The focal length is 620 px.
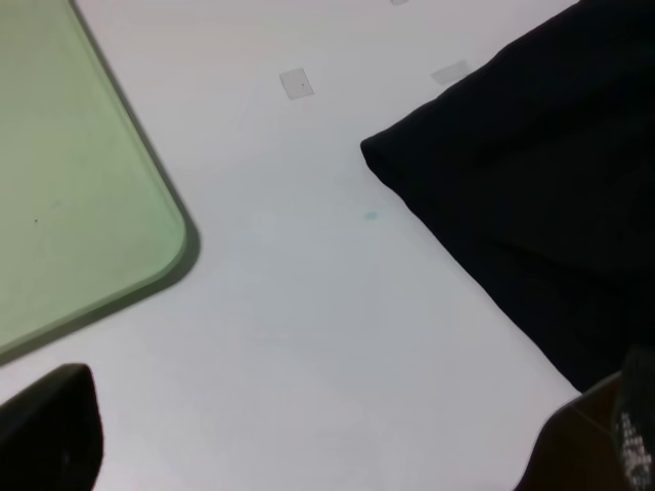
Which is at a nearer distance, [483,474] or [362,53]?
[483,474]

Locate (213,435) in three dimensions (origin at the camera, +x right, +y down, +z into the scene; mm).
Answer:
(-68, 106, 354)

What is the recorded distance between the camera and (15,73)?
49.2cm

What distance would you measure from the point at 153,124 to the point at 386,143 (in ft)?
0.581

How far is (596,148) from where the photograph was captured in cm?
43.7

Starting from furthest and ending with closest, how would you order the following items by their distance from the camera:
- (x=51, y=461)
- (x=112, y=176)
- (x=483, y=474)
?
(x=112, y=176), (x=483, y=474), (x=51, y=461)

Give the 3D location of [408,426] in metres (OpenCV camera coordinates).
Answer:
(0.043, 0.101, 0.355)

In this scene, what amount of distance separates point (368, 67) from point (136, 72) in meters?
0.185

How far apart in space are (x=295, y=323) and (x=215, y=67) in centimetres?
23.4

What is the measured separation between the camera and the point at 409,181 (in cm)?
42.9

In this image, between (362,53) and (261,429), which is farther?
(362,53)

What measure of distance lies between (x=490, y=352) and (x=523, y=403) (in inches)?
1.34

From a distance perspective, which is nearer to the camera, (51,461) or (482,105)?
(51,461)

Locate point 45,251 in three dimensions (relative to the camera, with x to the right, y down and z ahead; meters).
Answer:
(-0.189, 0.001, 0.411)

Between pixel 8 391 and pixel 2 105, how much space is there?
227 millimetres

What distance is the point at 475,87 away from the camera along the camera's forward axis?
0.460 metres

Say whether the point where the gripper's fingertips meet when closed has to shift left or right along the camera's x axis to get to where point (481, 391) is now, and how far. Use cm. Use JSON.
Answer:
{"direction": "right", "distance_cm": 8.3}

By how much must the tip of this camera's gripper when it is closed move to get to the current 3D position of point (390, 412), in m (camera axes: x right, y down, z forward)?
(0.030, 0.064, 0.235)

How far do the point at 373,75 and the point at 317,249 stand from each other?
16.4 cm

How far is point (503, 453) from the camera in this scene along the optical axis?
1.139ft

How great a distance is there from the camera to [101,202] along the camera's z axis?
430 mm

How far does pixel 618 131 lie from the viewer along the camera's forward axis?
0.440 m

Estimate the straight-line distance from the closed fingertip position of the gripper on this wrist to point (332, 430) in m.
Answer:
0.242

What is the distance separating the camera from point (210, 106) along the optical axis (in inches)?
18.83

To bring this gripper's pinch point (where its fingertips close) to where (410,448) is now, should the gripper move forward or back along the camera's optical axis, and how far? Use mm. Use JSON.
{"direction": "forward", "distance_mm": 226}

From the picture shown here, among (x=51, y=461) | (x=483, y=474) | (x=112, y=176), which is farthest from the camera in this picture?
(x=112, y=176)

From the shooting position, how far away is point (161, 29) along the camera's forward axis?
1.713 feet
